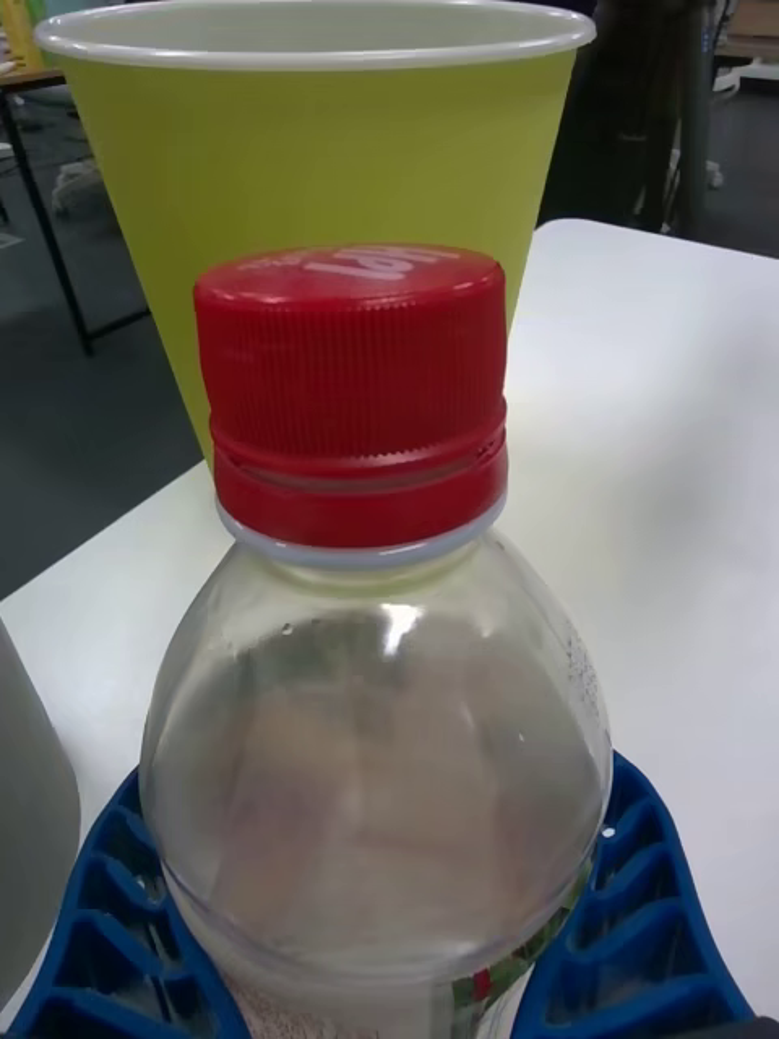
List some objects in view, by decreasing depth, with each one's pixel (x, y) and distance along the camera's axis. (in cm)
1. grey cylindrical object: [697, 62], 98.5 cm
2. green paper cup: [218, 130], 19.0 cm

